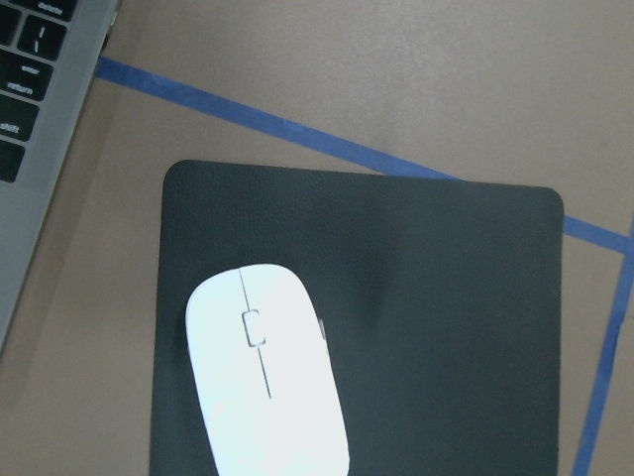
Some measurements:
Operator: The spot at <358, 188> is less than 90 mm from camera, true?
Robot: Nope
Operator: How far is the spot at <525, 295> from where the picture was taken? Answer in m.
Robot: 0.238 m from the camera.
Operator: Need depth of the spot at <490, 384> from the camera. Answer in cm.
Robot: It's roughly 23.2 cm from the lens.
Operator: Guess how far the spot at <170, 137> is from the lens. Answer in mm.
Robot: It's about 212 mm away.
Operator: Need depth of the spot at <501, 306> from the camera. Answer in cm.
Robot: That's 23.5 cm.
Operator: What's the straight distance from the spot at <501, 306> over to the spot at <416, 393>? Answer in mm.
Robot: I'd say 62 mm.
